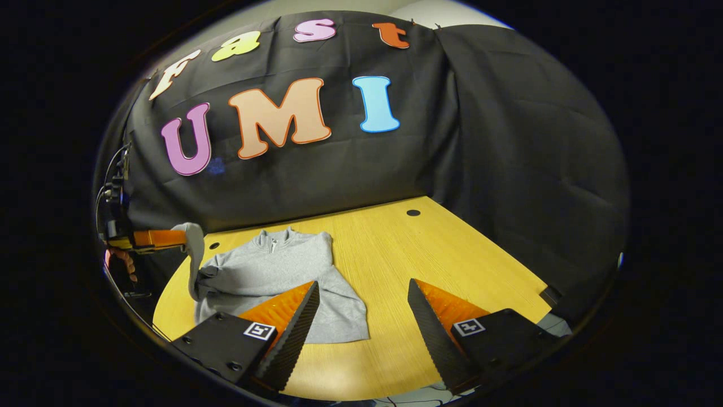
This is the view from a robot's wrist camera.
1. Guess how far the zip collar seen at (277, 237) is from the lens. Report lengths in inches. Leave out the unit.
22.9
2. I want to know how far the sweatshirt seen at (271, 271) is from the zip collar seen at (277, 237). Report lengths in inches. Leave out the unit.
8.3
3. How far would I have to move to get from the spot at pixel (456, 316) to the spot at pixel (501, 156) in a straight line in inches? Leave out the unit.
32.3
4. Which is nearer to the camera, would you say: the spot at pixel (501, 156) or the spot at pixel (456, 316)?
spot at pixel (456, 316)
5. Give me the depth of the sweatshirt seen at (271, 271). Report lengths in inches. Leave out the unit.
15.4
